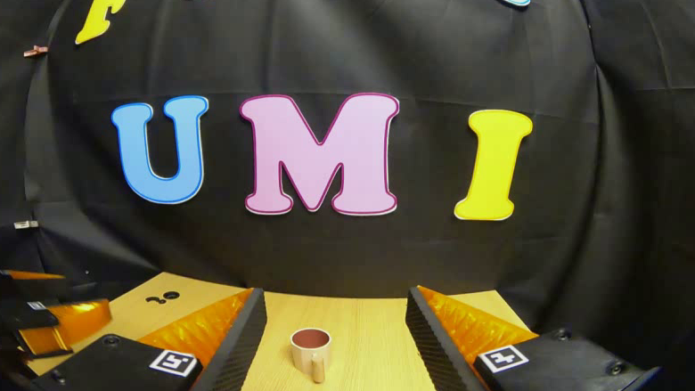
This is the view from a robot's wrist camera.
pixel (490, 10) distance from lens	51.8 cm
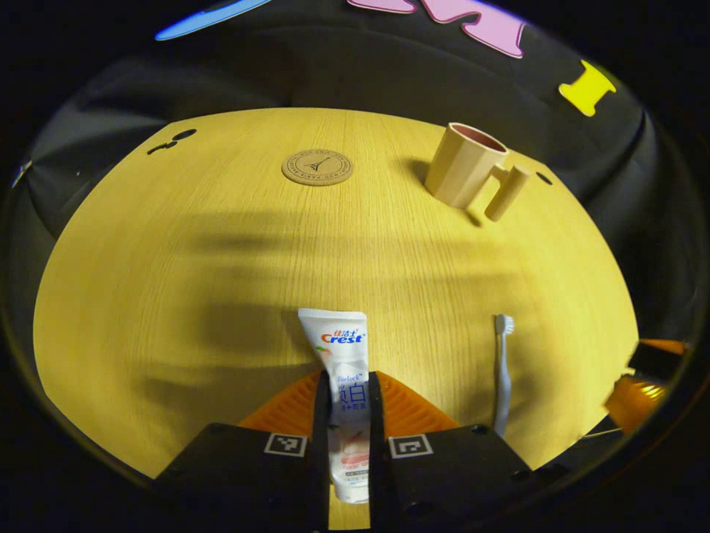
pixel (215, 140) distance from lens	29.6 cm
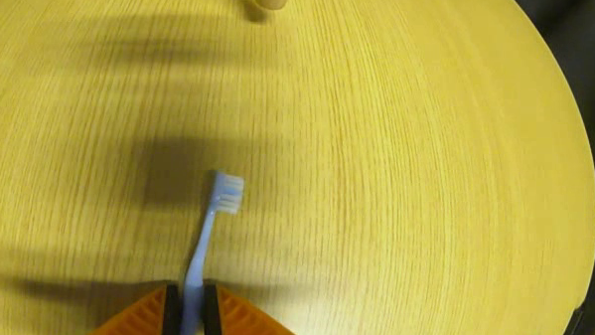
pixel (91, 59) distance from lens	15.7 cm
